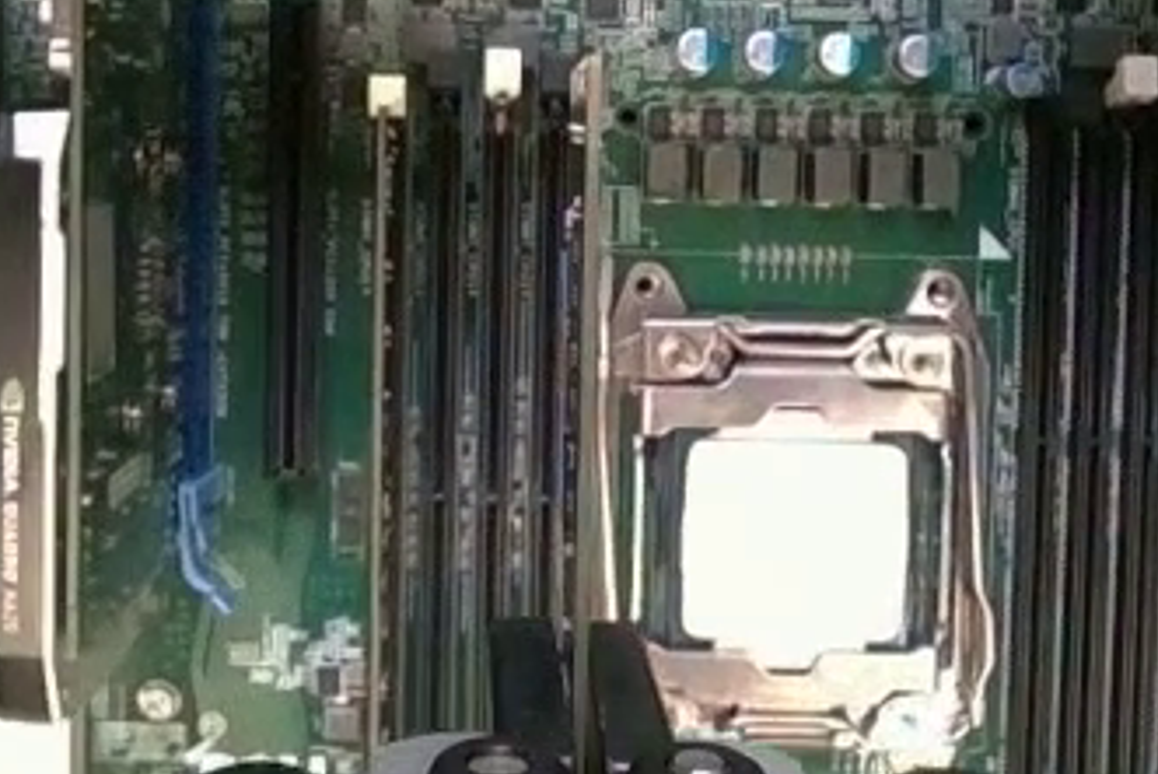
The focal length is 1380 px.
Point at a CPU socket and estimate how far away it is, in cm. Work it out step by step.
Pixel: (795, 555)
Edges: (624, 509), (984, 509)
Apparent span = 984 − 624 = 360 px
Actual span ≈ 6.9 cm
Distance from the camera = focal length × actual span ÷ apparent span = 1380 × 6.9 ÷ 360 = 26.4 cm
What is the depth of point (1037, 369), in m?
0.261
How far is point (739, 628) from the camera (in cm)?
26.0
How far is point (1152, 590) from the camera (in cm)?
26.5
